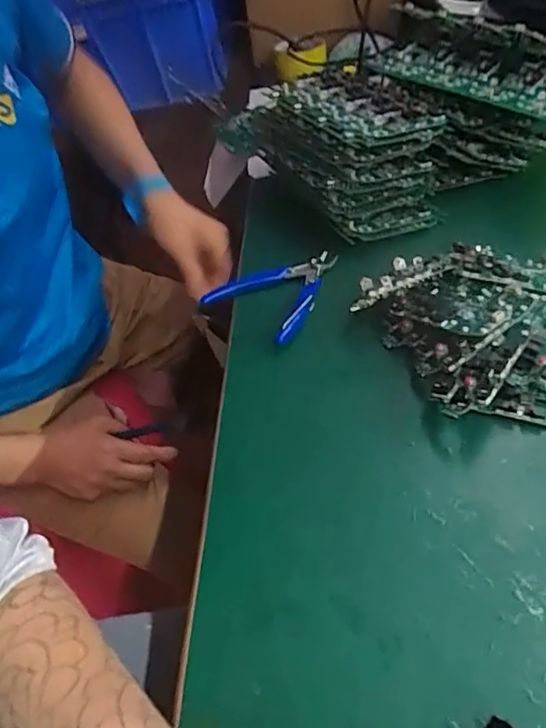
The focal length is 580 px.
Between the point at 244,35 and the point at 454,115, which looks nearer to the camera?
the point at 454,115

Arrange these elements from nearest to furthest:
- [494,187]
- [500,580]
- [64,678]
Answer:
[64,678], [500,580], [494,187]

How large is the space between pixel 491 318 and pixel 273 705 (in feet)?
0.90

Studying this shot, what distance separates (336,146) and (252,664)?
1.462 feet

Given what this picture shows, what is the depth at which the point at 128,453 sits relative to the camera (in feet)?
2.11

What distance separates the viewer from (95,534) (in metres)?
0.67

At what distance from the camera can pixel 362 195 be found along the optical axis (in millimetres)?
540

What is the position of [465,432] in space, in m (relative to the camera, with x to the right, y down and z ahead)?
(0.130, 0.046, 0.388)

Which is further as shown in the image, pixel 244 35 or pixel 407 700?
pixel 244 35

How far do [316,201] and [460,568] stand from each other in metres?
0.40

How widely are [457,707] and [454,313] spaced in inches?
9.98

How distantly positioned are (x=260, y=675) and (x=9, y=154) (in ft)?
1.50

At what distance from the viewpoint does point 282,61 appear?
0.92m

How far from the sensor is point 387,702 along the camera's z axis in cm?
27.8

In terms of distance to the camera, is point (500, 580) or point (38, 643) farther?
point (500, 580)

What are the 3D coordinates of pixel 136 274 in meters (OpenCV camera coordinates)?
(-0.225, -0.148, 0.947)

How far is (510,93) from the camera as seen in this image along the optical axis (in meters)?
0.55

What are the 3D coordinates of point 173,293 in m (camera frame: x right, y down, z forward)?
(-0.164, -0.116, 0.954)

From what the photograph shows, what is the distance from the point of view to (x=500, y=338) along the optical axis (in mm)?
406

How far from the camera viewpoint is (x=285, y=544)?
352 millimetres

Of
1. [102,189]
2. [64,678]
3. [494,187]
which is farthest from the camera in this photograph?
[102,189]

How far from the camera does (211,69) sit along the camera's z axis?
898 mm

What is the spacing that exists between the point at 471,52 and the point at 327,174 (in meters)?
0.20
